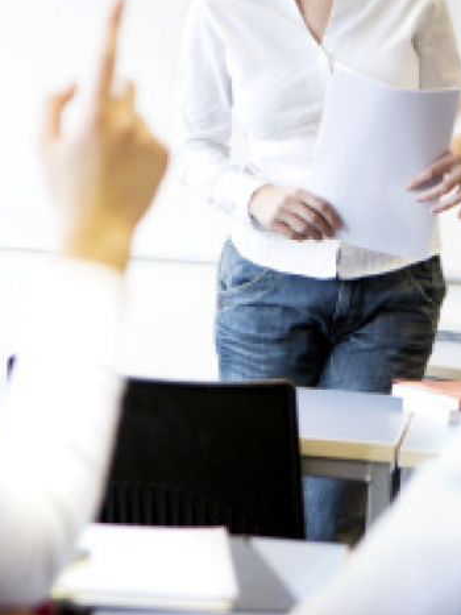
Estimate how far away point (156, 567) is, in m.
1.516
